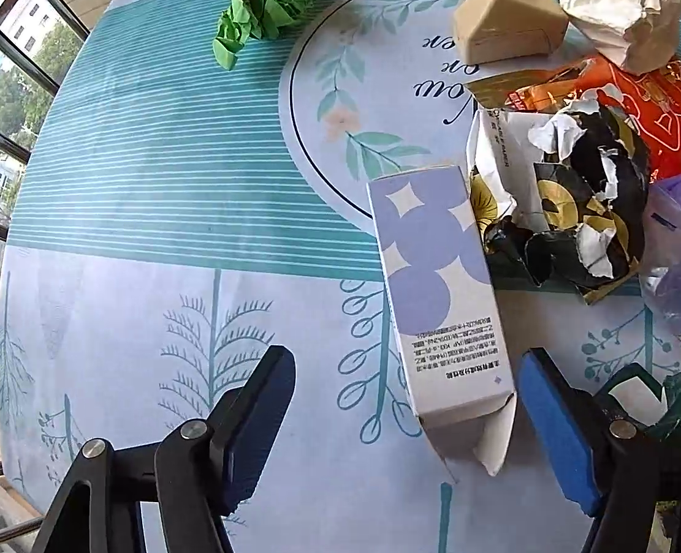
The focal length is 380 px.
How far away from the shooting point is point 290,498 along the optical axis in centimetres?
15.3

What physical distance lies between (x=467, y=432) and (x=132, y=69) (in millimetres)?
309

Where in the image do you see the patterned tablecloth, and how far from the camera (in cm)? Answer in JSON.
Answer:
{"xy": [175, 207], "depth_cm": 18.6}

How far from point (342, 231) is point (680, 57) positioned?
0.270 metres

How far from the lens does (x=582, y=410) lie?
0.073 m

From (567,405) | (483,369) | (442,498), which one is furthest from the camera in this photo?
(442,498)

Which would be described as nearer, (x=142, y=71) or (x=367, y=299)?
(x=367, y=299)

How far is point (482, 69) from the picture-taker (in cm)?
17.1

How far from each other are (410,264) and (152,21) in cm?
28.8

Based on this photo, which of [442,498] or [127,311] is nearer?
[442,498]

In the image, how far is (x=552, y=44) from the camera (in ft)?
0.503

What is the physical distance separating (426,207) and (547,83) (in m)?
0.092

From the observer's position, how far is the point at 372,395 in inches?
6.08

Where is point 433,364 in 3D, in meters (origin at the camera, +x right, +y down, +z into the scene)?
(0.030, 0.029, 0.120)

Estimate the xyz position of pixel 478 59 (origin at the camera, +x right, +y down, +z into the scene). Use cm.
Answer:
(6.9, -11.5, 16.6)

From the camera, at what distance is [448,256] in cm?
12.5

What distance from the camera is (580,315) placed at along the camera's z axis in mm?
143

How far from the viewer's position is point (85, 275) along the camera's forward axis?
193 millimetres

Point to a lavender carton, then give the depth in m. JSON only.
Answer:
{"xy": [438, 293], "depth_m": 0.123}
